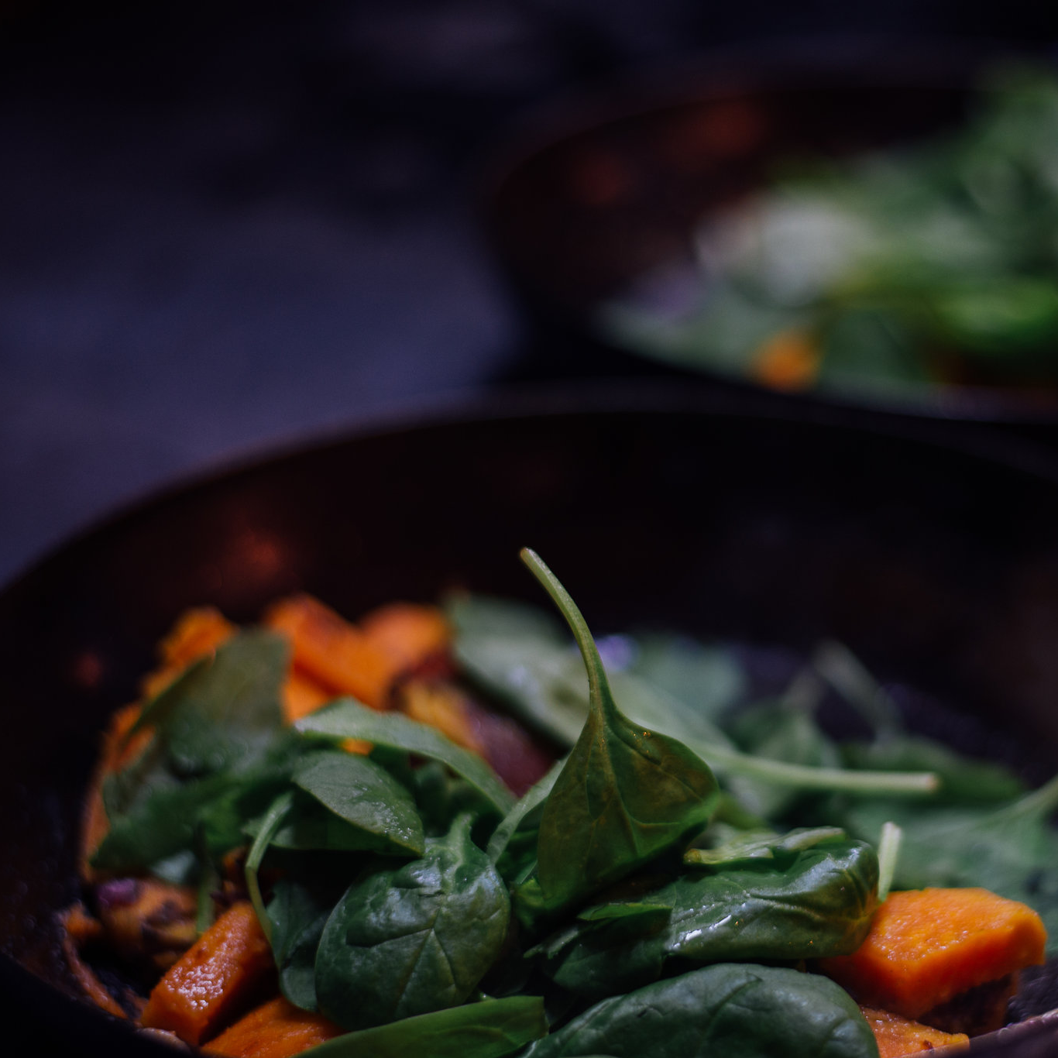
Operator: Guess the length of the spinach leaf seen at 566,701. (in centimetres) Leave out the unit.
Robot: 9.6
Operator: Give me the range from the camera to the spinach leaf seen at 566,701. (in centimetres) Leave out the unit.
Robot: 33.7
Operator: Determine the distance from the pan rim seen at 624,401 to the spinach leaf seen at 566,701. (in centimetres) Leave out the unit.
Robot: 6.9
